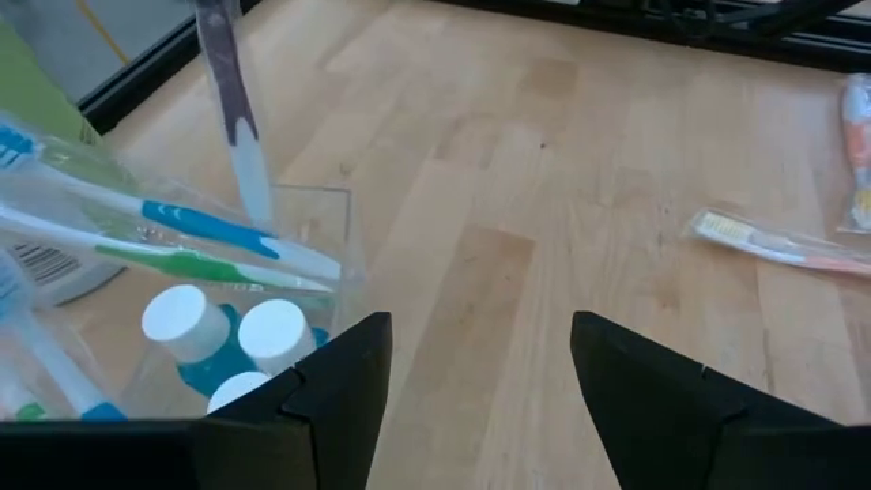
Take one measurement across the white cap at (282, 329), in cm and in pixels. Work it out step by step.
Real size ≈ 2.1 cm
Opposite edges: (247, 353), (303, 316)
Size in pixels = √((303 − 247)² + (353 − 316)²) = 67 px
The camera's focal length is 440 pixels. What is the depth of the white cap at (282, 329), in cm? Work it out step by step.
Distance = focal length × real size / size in pixels = 440 × 2.1 / 67 = 13.8 cm
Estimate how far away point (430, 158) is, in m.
0.33
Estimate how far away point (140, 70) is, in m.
0.37
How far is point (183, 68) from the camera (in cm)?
40.0
